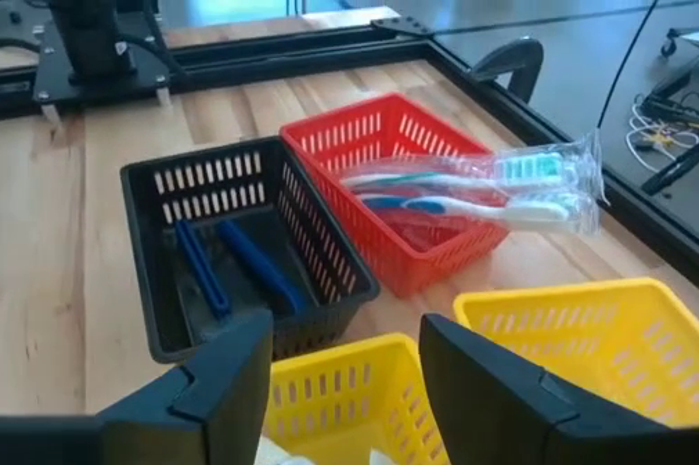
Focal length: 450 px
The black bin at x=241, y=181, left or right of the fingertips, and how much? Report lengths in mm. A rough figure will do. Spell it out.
sixty-three millimetres to the left

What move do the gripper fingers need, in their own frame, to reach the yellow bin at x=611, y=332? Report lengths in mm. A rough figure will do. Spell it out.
one hundred fifty-two millimetres to the right / seventy-one millimetres down / one hundred sixteen millimetres forward

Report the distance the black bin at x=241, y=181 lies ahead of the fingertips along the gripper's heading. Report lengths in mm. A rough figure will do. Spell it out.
two hundred twenty-five millimetres

